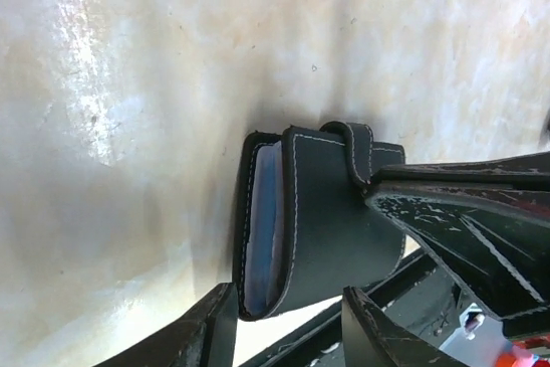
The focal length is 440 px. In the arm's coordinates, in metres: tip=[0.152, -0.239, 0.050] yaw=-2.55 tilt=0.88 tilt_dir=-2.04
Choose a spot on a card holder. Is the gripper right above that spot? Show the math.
Card holder: pixel (339, 243)
Spot straight below the gripper: (215, 258)
Error right in the image ≈ 0.041 m
Error up in the image ≈ 0.003 m
Image right, in the arm's axes = (cos(yaw), sin(yaw)) = (cos(-2.55), sin(-2.55)) = (-0.830, -0.558)
Image up, in the arm's axes = (-sin(yaw), cos(yaw)) = (0.558, -0.830)
Move = error right × image right + error up × image up = 0.041 × (-0.830, -0.558) + 0.003 × (0.558, -0.830) = (-0.032, -0.025) m
Target = tip + move = (0.152, -0.239) + (-0.032, -0.025) = (0.120, -0.264) m
Distance to move = √((-0.032)² + (-0.025)²) = 0.041 m
Lined up (within 0.02 m)? 0.041 ≥ 0.02, so no
